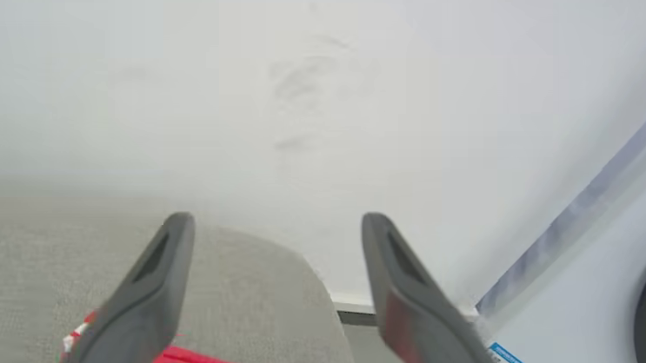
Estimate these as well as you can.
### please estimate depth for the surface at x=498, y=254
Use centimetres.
77.1

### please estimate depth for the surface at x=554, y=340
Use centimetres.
81.0

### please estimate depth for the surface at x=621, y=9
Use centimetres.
55.6

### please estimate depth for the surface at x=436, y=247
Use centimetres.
72.8

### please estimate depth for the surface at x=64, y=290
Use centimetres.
28.3

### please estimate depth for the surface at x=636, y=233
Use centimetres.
70.5

